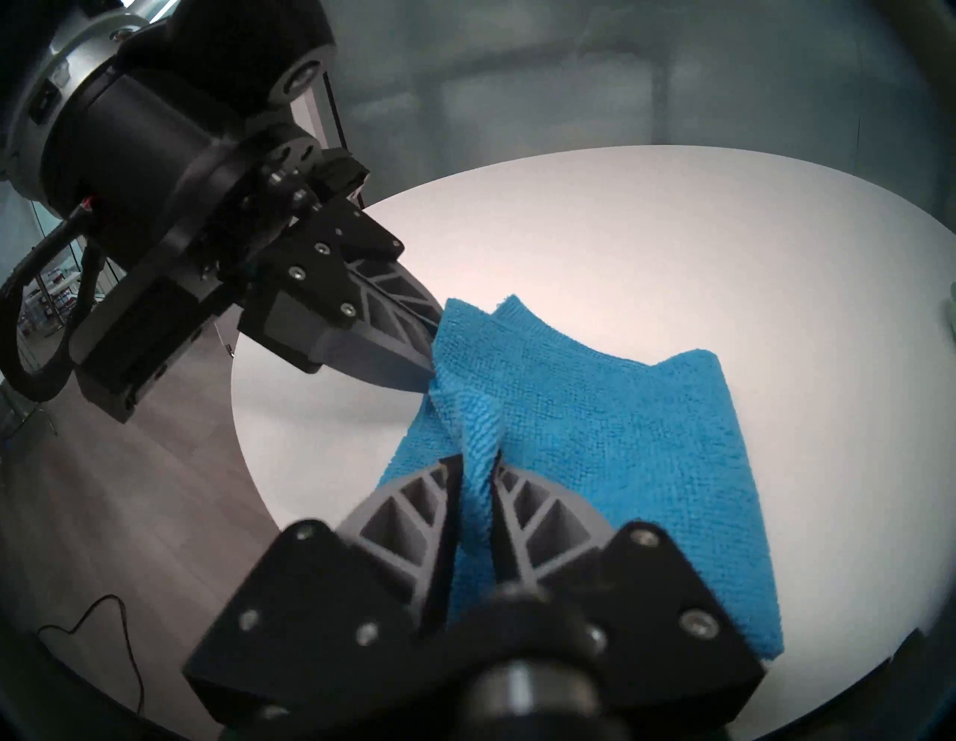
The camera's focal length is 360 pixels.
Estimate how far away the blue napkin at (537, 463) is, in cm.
12.7
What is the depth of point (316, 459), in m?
0.166
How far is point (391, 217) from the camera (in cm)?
49.2
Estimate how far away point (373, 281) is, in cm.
13.3
